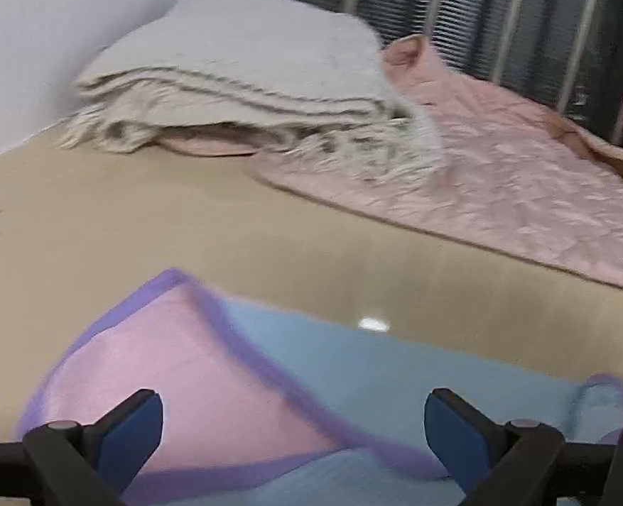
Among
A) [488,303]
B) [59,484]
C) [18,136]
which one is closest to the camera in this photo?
[59,484]

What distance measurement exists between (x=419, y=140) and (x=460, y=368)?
268 millimetres

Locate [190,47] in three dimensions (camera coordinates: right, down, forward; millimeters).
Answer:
(-109, -187, 449)

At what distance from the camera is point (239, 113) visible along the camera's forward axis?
0.44 metres

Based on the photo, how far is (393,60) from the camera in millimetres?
774

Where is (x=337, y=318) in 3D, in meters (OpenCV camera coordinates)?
(0.014, 0.035, 0.283)

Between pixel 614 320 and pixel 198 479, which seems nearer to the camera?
pixel 198 479

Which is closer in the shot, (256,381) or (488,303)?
(256,381)

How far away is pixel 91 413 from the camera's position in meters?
0.19

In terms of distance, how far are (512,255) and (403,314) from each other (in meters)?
0.15

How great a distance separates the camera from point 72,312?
24.5 centimetres

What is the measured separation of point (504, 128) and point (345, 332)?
632mm

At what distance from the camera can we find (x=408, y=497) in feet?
0.60

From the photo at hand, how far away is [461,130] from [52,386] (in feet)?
2.11

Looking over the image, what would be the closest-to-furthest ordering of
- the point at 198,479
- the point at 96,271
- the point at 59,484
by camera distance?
the point at 59,484, the point at 198,479, the point at 96,271

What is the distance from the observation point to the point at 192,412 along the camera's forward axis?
8.03 inches

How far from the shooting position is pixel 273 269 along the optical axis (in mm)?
317

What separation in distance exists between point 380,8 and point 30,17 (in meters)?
0.60

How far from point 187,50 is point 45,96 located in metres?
0.14

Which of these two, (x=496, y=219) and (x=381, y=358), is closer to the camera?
(x=381, y=358)

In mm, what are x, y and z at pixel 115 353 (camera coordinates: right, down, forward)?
(-88, 45, 224)

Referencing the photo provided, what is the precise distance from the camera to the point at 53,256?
28.3 cm

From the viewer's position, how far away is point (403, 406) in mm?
228
